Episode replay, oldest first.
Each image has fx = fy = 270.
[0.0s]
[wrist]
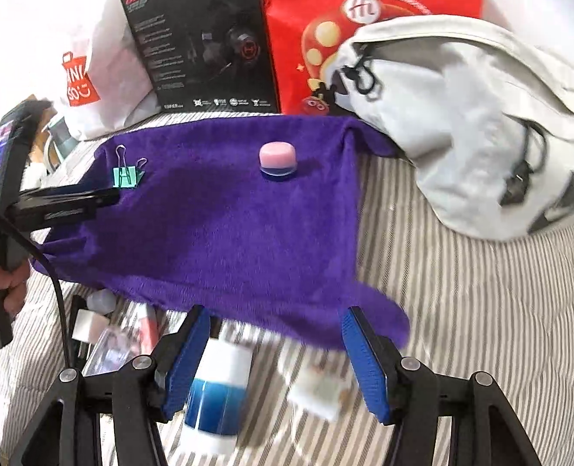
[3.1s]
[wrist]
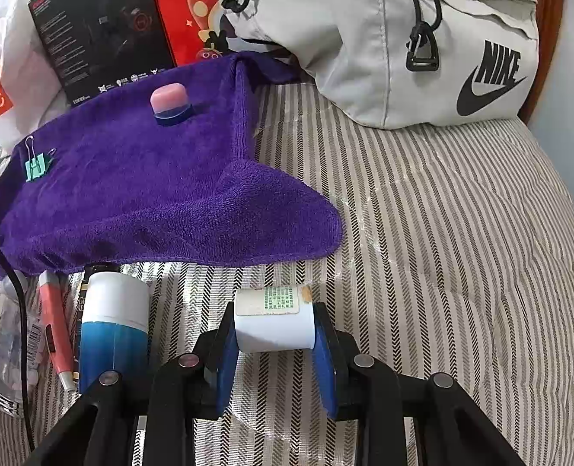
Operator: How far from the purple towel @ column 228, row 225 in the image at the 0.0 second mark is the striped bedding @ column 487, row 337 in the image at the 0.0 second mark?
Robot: ~24.7 cm.
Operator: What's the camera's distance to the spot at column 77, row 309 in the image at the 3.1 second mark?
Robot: ~12.9 cm.
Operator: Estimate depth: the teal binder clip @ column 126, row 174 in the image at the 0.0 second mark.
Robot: ~27.9 cm.
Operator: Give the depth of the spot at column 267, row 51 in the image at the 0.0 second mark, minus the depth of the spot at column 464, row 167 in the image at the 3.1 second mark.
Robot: 8.8 cm.
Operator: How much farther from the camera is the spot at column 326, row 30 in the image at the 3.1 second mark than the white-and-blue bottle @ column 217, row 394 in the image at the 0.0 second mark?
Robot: 2.2 cm.
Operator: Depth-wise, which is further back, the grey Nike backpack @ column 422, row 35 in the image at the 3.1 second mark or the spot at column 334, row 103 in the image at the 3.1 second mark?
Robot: The spot at column 334, row 103 in the image at the 3.1 second mark.
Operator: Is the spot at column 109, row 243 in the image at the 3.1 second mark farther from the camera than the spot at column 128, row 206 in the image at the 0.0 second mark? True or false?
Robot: False.
